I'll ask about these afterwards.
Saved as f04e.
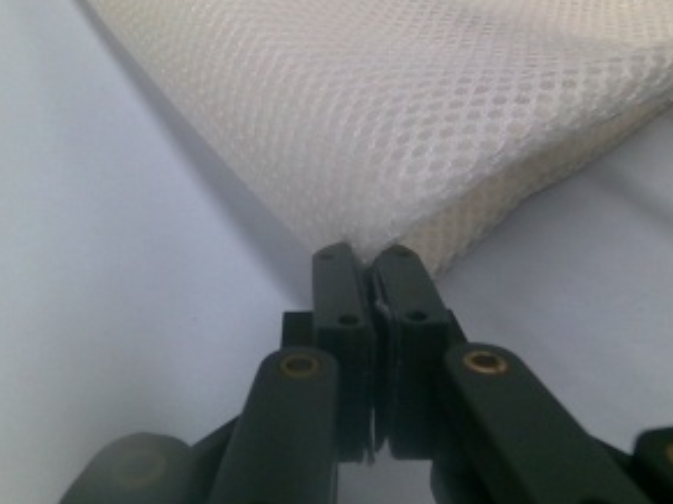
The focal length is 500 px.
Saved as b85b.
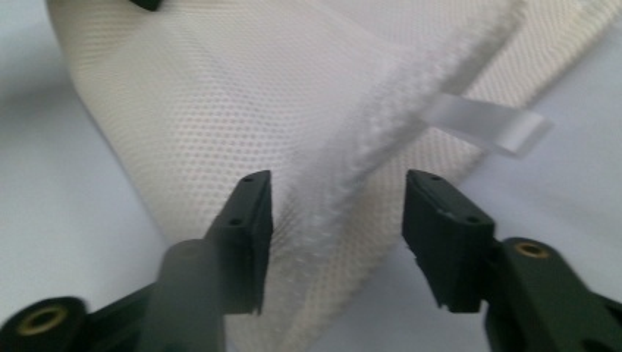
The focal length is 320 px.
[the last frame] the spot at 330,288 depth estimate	5 in
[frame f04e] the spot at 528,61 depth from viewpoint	5 in
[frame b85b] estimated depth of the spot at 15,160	8 in
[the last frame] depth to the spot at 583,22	8 in
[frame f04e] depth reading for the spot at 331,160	4 in
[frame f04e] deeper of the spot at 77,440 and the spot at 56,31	the spot at 56,31
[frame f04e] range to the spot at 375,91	5 in
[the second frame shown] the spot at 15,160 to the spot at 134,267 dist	5 in
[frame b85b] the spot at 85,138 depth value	9 in
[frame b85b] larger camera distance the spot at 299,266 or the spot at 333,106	the spot at 333,106
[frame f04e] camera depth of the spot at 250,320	5 in
